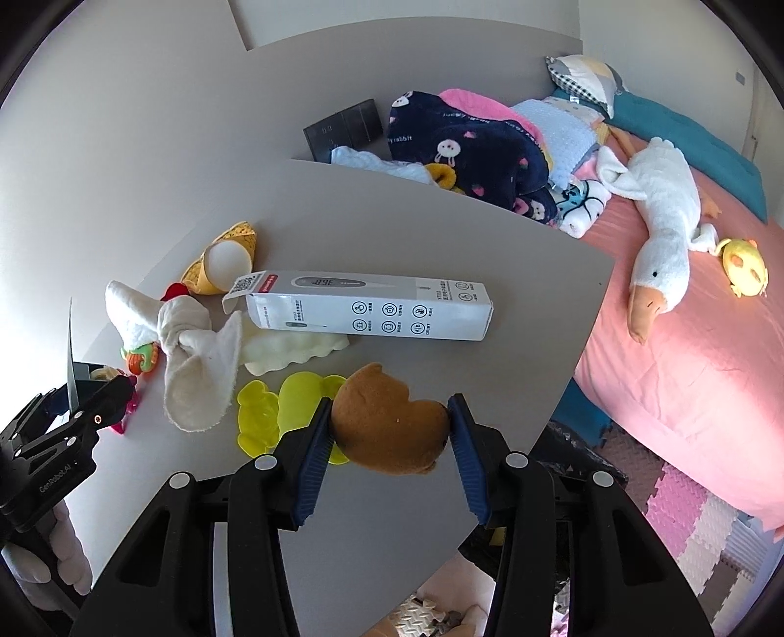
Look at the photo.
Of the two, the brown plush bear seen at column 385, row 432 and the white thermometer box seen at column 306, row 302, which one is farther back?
The white thermometer box.
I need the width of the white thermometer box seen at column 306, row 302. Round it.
4 cm.
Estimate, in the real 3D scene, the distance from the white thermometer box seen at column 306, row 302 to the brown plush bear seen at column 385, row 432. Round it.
10 cm.
